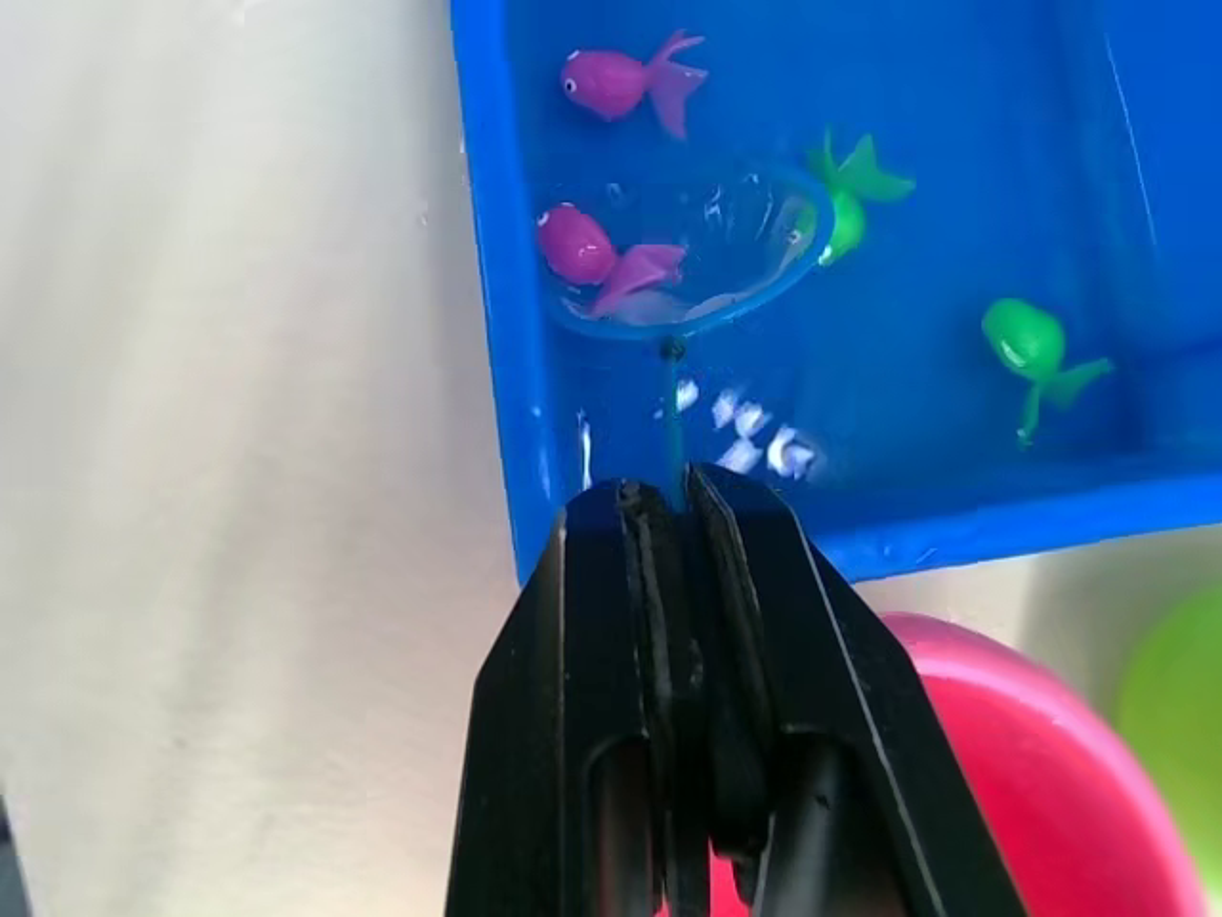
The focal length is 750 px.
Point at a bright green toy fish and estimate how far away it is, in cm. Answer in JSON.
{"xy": [1024, 335], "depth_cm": 20.8}
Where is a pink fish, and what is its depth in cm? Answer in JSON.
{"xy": [604, 81], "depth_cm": 20.9}
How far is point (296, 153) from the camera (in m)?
0.236
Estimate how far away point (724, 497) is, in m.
0.077
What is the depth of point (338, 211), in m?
0.234
